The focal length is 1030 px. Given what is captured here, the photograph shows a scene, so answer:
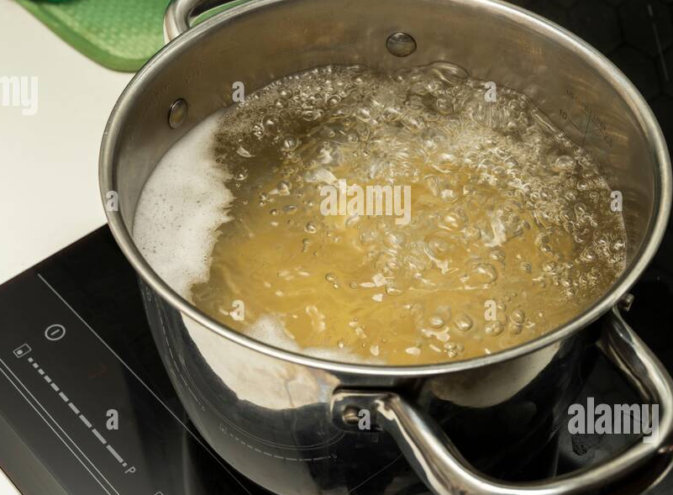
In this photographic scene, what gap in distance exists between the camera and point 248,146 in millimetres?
599

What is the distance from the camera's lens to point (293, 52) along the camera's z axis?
0.59 m

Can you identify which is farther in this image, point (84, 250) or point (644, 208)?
point (84, 250)

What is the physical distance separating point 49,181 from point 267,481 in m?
0.30

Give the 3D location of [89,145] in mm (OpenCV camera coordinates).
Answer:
(-171, -70, 718)

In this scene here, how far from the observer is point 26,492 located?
54 cm

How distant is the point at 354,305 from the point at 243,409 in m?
0.08

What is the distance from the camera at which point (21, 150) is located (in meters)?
0.71

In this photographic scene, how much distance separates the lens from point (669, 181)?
1.50 feet

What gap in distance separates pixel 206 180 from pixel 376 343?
15 centimetres

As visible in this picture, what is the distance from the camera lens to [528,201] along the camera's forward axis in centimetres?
57

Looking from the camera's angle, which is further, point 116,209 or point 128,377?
point 128,377

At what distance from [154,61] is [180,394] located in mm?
165

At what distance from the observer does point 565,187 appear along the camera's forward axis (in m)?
0.57

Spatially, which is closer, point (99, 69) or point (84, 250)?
point (84, 250)

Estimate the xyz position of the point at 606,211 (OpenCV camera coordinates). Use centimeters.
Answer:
(15, -2, 56)

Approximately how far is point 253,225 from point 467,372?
0.20m

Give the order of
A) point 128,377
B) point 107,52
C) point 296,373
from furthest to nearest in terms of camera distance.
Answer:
point 107,52, point 128,377, point 296,373

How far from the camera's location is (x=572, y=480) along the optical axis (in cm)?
40

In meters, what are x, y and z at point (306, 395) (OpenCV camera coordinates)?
(-0.01, 0.06, 0.42)

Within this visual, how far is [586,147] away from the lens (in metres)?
0.57

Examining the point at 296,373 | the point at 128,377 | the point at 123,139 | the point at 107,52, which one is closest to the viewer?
the point at 296,373

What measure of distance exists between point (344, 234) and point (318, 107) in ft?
0.34
